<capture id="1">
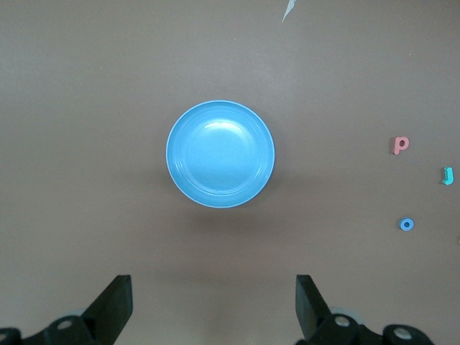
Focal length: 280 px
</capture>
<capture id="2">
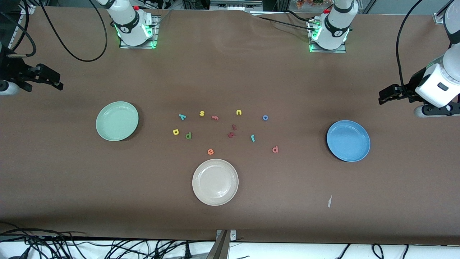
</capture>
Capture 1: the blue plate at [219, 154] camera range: 53 centimetres
